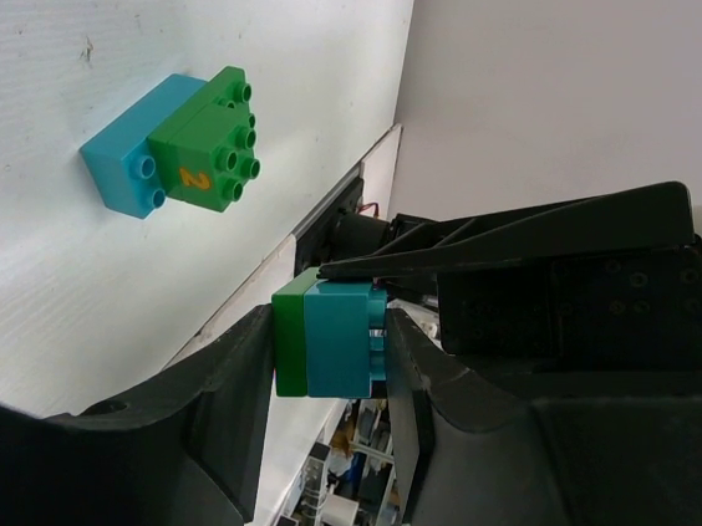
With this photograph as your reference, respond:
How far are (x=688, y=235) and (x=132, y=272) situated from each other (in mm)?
232

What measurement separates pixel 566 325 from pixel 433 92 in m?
0.603

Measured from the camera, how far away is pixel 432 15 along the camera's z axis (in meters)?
0.667

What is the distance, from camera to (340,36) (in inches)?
16.41

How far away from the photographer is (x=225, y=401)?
0.084 m

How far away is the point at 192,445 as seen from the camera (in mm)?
66

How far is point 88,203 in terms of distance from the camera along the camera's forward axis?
0.199 m

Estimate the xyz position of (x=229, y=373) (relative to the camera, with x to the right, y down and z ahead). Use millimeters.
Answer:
(-23, 21, 92)

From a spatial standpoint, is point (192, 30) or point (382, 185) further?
point (382, 185)

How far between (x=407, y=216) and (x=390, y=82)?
0.740 feet

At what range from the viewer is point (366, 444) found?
13.889ft

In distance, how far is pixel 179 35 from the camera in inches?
8.72

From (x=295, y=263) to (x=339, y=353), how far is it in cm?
32.6

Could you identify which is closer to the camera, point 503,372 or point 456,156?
point 503,372

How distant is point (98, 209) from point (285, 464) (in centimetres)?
56.2

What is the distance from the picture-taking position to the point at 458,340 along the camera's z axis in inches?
8.42

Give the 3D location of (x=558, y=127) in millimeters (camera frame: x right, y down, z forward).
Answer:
(296, -193, 687)

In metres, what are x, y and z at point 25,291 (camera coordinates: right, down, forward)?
(-0.121, 0.011, 0.181)

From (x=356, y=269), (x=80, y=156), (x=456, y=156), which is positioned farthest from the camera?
(x=456, y=156)

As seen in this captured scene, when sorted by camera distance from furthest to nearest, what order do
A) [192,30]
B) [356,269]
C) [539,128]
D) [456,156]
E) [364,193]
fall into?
1. [456,156]
2. [539,128]
3. [364,193]
4. [192,30]
5. [356,269]

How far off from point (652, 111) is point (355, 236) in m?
0.450

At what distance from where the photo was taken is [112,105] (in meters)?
0.195

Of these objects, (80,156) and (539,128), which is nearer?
(80,156)
